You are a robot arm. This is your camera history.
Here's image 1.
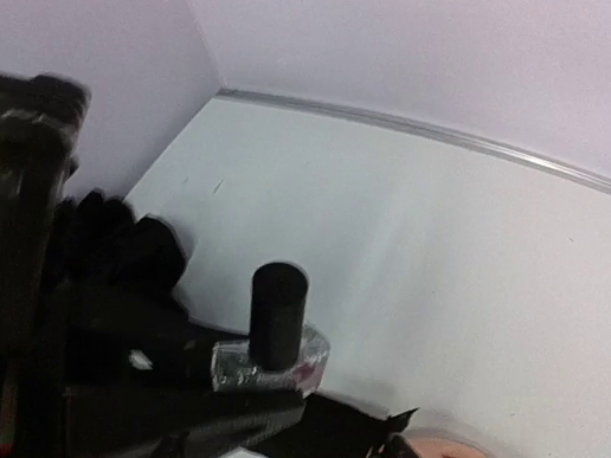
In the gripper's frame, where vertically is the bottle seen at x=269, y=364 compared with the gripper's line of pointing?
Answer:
1 millimetre up
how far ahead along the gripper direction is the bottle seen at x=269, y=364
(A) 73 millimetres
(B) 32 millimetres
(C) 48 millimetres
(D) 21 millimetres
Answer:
B
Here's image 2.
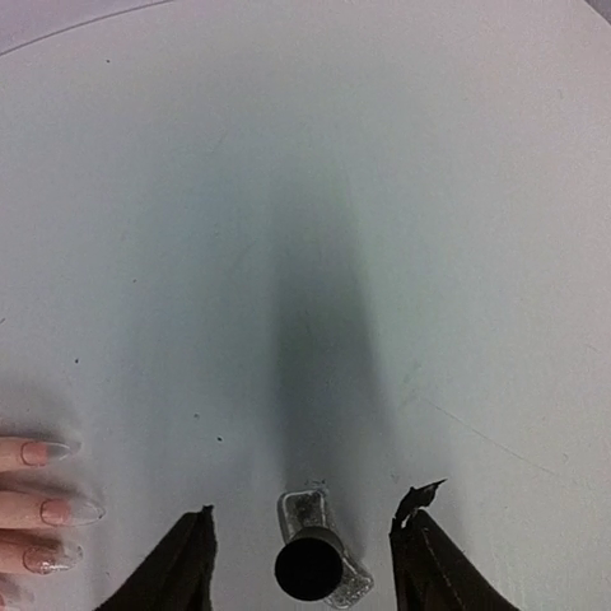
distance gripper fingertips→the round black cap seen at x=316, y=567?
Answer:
25 millimetres
